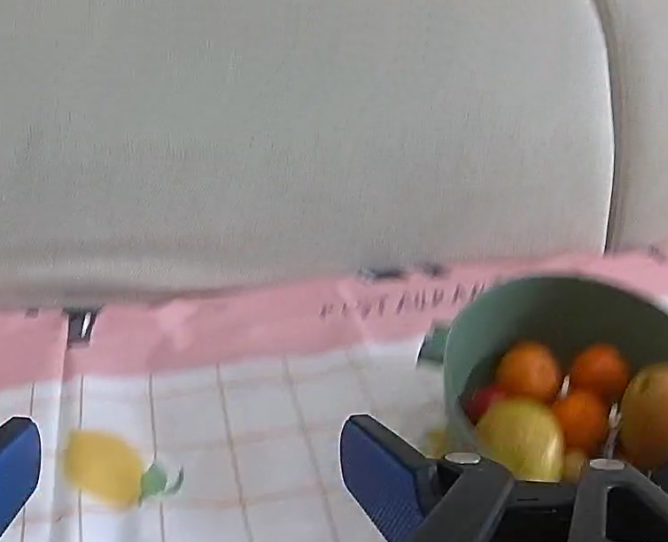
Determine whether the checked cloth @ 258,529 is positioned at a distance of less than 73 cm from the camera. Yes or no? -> Yes
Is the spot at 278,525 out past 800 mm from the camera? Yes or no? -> No
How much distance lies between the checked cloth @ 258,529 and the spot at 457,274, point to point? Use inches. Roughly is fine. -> 12
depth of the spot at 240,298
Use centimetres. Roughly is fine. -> 55
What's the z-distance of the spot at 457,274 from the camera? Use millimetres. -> 592
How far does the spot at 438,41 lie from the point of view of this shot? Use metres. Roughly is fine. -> 0.58
